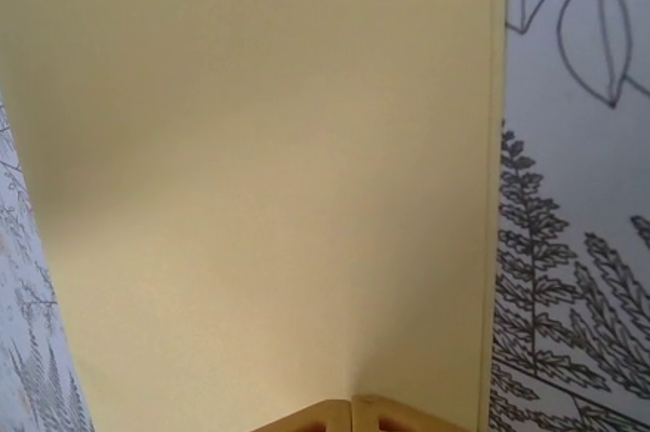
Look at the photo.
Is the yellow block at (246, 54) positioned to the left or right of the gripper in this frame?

left

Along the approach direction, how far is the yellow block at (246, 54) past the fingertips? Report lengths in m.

0.015

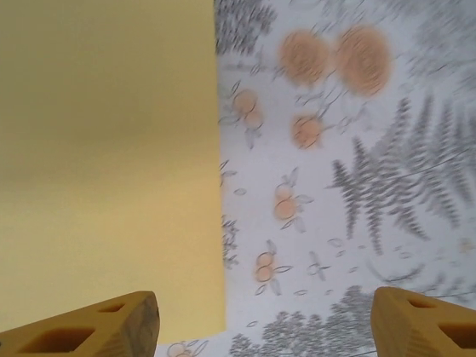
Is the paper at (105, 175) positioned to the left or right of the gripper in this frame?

left

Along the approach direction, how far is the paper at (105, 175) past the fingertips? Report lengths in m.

0.064

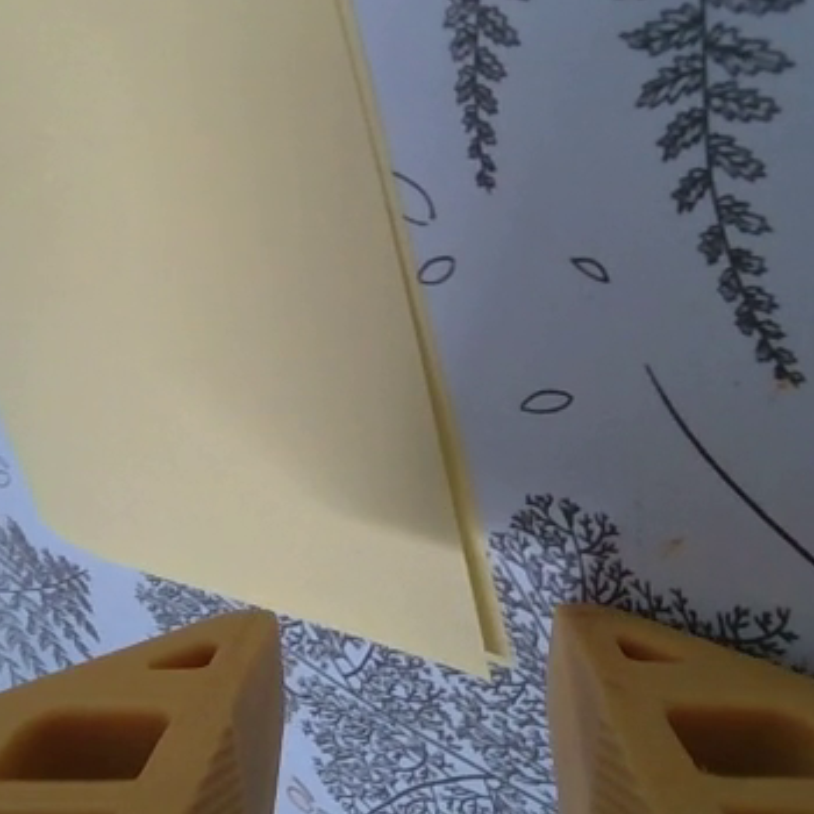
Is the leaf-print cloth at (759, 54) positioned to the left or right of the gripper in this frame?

right

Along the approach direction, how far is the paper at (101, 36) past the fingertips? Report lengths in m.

0.034

